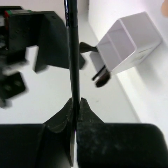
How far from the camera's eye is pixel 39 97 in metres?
0.607

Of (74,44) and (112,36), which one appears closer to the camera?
(74,44)

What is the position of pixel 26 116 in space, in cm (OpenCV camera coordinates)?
(-24.2, 13.8, 57.9)

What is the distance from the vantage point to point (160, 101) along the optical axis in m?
0.397

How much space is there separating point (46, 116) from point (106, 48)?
37.5 centimetres

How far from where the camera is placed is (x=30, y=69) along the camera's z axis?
2.127 feet

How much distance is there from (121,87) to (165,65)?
303 mm

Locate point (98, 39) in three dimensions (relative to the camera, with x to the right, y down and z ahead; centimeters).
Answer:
(7.5, -22.8, 69.3)

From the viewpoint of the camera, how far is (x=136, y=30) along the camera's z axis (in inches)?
12.19

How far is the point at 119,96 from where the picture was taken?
0.612 m

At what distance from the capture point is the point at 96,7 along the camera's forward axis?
586 millimetres

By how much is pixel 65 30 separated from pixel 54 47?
0.023 m

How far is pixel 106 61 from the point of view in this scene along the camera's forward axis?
1.285ft

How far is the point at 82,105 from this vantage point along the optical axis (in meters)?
0.117

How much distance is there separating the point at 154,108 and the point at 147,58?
0.166 metres

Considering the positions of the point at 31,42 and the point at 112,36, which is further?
the point at 112,36

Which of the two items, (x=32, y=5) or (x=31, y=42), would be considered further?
(x=32, y=5)
